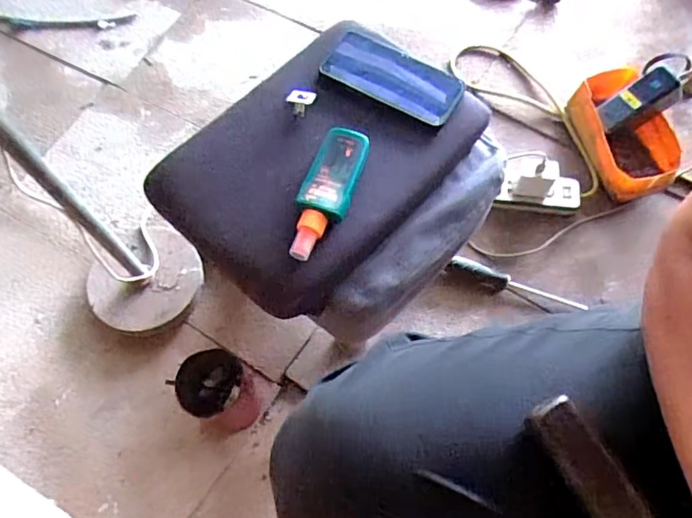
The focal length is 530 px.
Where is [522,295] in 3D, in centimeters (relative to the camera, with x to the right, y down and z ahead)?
(26.9, 5.5, 80.9)

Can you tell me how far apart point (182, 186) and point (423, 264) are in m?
0.272

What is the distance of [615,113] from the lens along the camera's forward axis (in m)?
0.852

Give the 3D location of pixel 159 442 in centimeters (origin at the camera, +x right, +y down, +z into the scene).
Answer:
(-25.6, 25.1, 73.0)

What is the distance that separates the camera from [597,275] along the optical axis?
0.828 meters

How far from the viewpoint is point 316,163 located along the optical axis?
0.552m

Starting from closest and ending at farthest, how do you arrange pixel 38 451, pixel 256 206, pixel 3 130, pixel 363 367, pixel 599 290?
pixel 363 367 → pixel 3 130 → pixel 256 206 → pixel 38 451 → pixel 599 290

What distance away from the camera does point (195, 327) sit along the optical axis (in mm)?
795

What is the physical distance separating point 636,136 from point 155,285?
79.4 cm

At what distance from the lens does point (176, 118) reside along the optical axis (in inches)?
37.34

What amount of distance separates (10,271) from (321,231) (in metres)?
0.582

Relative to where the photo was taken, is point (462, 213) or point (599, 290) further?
point (599, 290)

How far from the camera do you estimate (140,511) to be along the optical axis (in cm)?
69.8

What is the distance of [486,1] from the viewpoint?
1053 millimetres

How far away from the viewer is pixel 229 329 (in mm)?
796

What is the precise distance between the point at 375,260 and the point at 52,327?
1.747ft

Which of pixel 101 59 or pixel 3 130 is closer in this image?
pixel 3 130

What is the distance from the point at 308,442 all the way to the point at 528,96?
0.818m

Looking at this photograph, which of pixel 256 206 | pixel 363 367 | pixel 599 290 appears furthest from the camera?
pixel 599 290

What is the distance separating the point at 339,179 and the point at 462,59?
54.4 centimetres

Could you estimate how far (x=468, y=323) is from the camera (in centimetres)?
80.7

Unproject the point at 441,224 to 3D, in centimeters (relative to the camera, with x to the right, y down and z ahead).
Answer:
(10.7, -3.9, 59.6)
